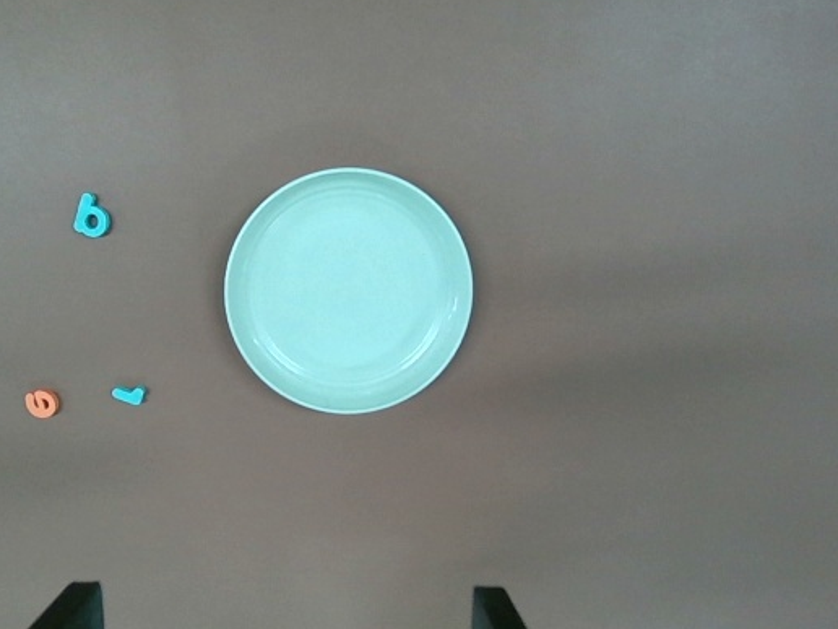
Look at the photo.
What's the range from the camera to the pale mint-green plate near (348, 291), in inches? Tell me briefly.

The pale mint-green plate near (348, 291) appears at a camera distance of 20.6 in.

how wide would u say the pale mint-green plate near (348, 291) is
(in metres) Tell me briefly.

Measured across, the pale mint-green plate near (348, 291) comes to 0.198 m.

